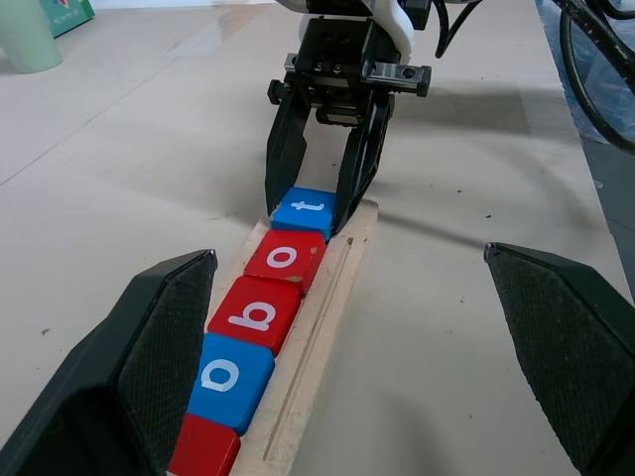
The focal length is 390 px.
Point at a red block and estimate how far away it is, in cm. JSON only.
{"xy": [256, 311], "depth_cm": 16.7}
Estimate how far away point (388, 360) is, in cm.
15.7
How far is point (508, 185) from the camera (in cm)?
23.3
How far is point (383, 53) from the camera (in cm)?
20.2
